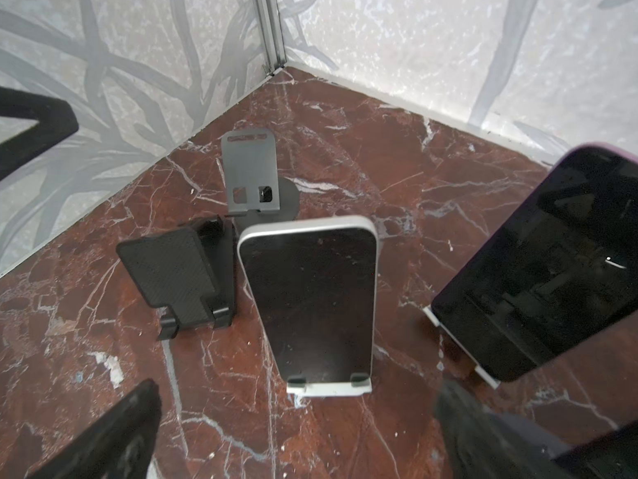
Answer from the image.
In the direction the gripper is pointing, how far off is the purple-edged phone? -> ~64 millimeters
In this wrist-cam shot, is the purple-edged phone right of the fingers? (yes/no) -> Yes
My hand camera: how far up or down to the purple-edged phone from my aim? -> 17 millimeters up
